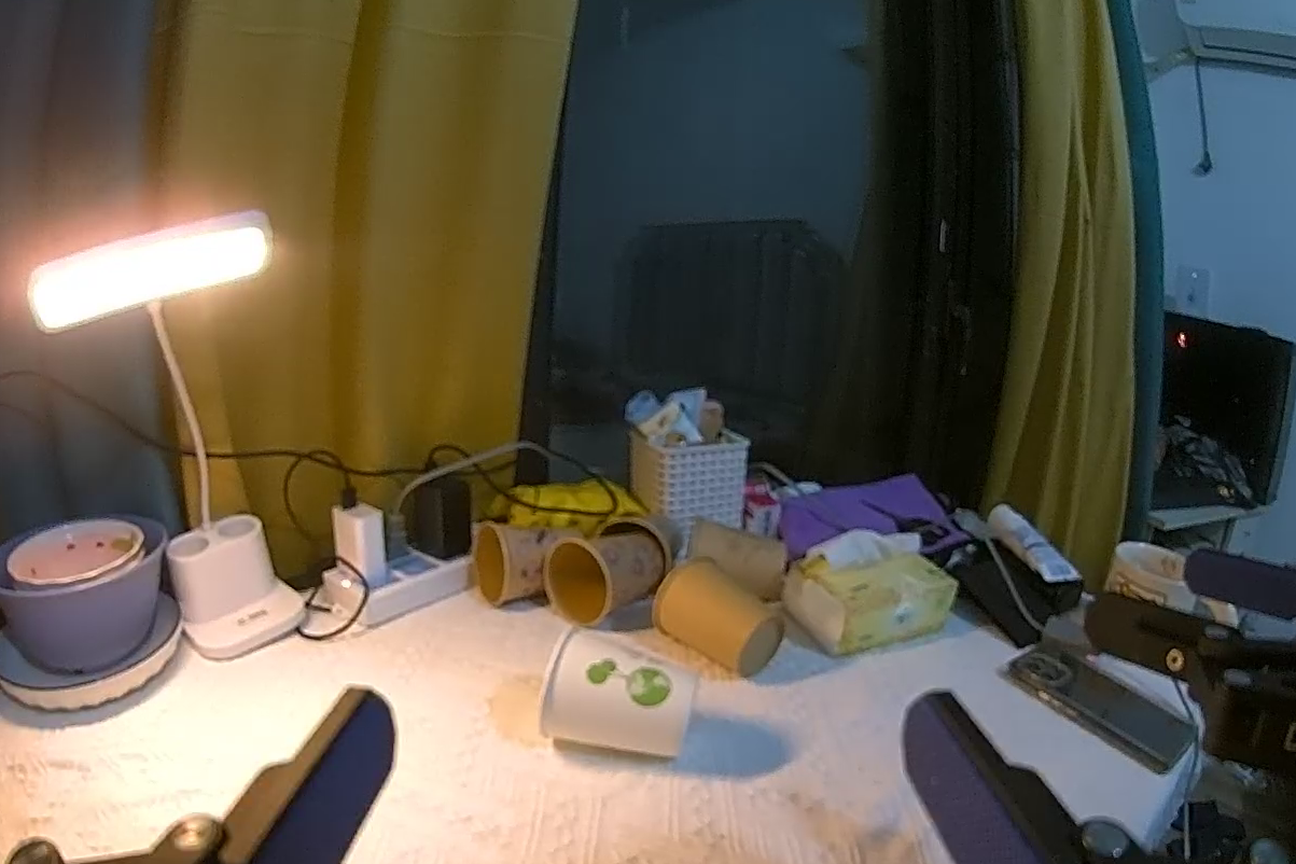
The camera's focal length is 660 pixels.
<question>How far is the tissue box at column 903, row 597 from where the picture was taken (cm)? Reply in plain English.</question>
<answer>The estimated depth of the tissue box at column 903, row 597 from the camera is 49.5 centimeters.</answer>
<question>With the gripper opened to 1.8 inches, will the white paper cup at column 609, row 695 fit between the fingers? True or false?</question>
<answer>false</answer>
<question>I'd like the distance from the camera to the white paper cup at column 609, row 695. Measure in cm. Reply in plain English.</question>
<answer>Along the camera's viewing axis, the white paper cup at column 609, row 695 is 35.8 centimeters out.</answer>
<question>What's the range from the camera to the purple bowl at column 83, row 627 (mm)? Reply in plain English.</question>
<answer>The purple bowl at column 83, row 627 is at a depth of 325 millimeters.</answer>
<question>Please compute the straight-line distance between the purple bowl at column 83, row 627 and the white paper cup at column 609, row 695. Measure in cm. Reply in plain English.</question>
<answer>In the real scene, the purple bowl at column 83, row 627 and the white paper cup at column 609, row 695 are separated by 36.5 centimeters, point to point.</answer>
